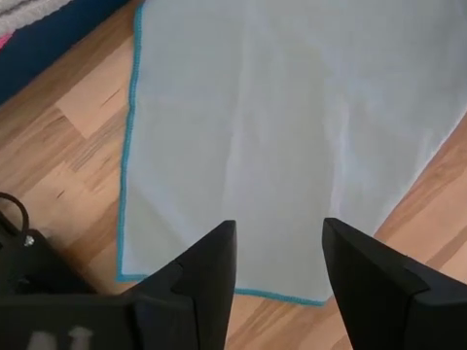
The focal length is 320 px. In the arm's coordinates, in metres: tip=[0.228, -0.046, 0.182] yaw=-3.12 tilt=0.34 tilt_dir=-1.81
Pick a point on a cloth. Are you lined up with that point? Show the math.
Cloth: at (301, 97)
Spot straight below the gripper: (242, 194)
Offset right in the image ≈ 0.055 m
Offset up in the image ≈ 0.092 m
Image right, in the arm's axes = (cos(yaw), sin(yaw)) = (cos(-3.12), sin(-3.12)) = (-1.000, -0.022)
Image up, in the arm's axes = (-sin(yaw), cos(yaw)) = (0.022, -1.000)
Move = offset right · image right + offset up · image up = 0.055 · (-1.000, -0.022) + 0.092 · (0.022, -1.000) = (-0.053, -0.093) m
Target = tip + move = (0.228, -0.046) + (-0.053, -0.093) = (0.175, -0.139) m
Length of the move = √((-0.053)² + (-0.093)²) = 0.107 m
Lined up (within 0.02 m)? 0.107 ≥ 0.02, so no
